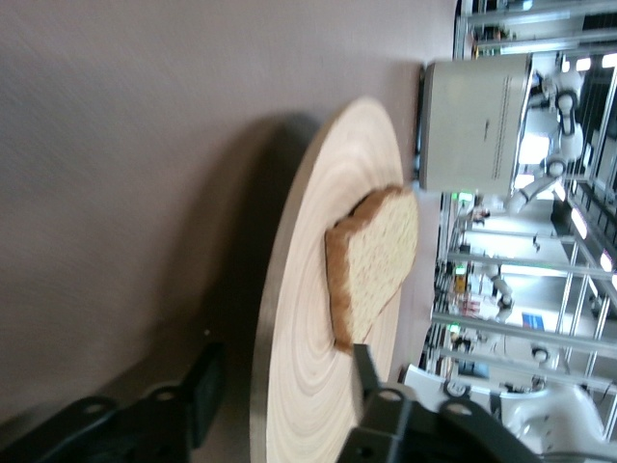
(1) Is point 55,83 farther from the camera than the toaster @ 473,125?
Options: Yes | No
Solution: No
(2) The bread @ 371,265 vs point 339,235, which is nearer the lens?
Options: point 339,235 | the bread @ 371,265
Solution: point 339,235
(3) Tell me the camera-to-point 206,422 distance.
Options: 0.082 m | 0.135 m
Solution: 0.135 m
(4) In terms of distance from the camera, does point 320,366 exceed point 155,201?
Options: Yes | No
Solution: Yes
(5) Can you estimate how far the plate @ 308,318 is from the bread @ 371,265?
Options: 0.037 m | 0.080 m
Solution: 0.080 m
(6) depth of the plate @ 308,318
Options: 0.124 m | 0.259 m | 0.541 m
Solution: 0.259 m
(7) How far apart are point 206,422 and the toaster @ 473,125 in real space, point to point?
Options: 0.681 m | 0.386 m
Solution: 0.681 m
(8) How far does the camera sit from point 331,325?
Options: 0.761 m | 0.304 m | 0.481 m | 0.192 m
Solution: 0.304 m
